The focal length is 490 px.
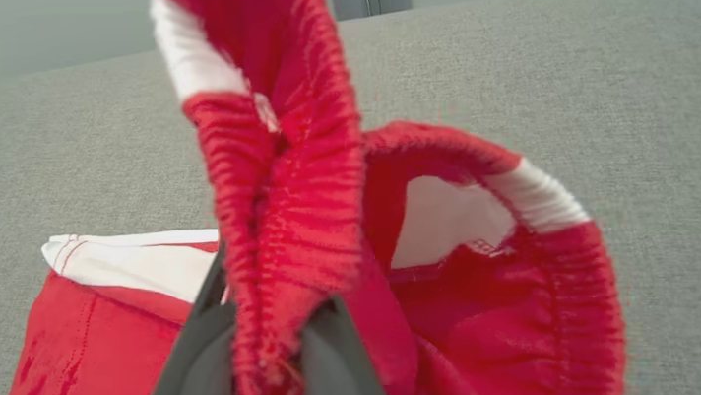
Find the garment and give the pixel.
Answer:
(82,362)

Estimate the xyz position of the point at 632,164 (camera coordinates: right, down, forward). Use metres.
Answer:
(0.127, -0.015, 0.250)

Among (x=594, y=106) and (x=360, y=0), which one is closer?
(x=594, y=106)

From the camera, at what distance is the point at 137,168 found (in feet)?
0.984

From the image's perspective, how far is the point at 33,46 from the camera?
0.711 m

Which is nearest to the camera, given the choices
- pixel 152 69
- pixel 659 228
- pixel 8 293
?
pixel 659 228

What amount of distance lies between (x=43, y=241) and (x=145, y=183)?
75mm

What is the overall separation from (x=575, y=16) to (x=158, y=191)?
277 millimetres

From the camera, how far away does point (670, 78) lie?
28.0 centimetres

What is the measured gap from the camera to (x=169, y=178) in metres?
0.290

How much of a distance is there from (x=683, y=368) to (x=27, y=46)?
2.889ft

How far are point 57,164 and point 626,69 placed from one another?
35.7 centimetres

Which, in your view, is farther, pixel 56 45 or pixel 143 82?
pixel 56 45

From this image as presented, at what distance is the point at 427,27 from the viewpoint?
0.348 meters

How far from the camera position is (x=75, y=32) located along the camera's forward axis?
69.3 centimetres

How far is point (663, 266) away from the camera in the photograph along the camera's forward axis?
22.1 centimetres

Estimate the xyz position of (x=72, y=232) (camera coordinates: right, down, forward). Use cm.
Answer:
(-17.1, 2.2, 27.5)

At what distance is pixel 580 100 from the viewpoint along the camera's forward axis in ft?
0.914
